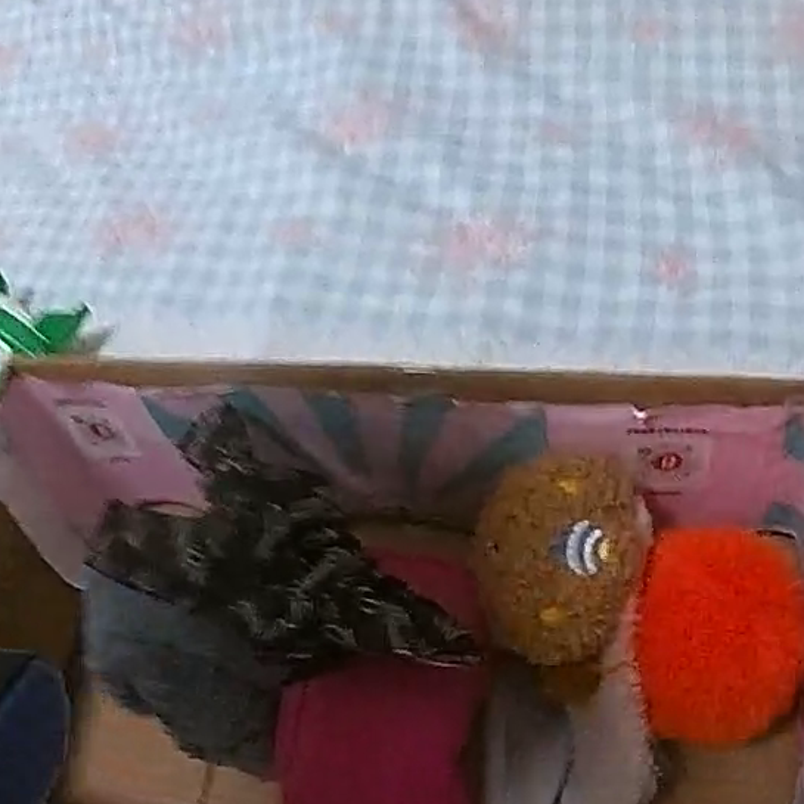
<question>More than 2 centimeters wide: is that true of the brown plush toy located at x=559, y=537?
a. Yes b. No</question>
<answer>a</answer>
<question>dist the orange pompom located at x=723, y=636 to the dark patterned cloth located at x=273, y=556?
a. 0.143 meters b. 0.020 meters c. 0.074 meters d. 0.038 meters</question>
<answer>a</answer>
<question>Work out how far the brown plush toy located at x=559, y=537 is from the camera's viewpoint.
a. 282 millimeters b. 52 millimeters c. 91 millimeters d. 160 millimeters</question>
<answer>a</answer>
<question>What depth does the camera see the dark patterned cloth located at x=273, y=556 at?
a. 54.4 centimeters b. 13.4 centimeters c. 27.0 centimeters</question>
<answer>c</answer>
